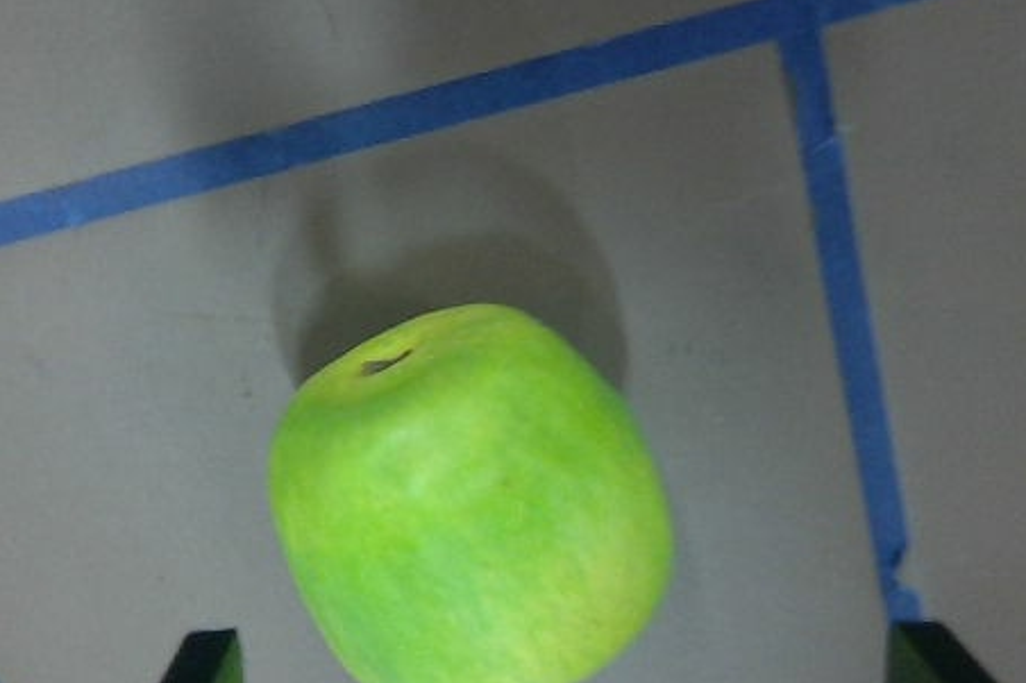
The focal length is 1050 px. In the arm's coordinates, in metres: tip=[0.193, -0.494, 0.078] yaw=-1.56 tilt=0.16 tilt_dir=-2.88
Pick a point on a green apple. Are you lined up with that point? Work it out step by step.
Green apple: pixel (473, 518)
Going straight down, the gripper lands at: (536, 534)
Error right in the image ≈ -0.012 m
Error up in the image ≈ 0.003 m
Image right, in the arm's axes = (cos(yaw), sin(yaw)) = (cos(-1.56), sin(-1.56)) = (0.011, -1.000)
Image up, in the arm's axes = (-sin(yaw), cos(yaw)) = (1.000, 0.011)
Move = error right × image right + error up × image up = -0.012 × (0.011, -1.000) + 0.003 × (1.000, 0.011) = (0.003, 0.012) m
Goal = tip + move = (0.193, -0.494) + (0.003, 0.012) = (0.196, -0.482) m
Distance to move = √(0.003² + 0.012²) = 0.012 m
Lined up (within 0.02 m)? 0.012 < 0.02, so yes
